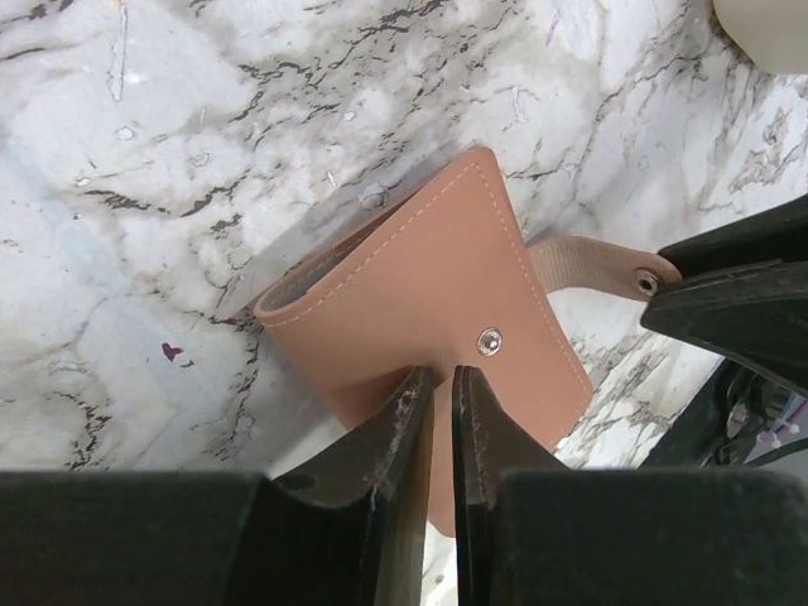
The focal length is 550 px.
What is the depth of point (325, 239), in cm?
13.9
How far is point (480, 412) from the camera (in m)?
0.11
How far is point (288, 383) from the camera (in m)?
0.14
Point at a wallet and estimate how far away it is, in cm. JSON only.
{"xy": [422, 296], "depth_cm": 14.0}
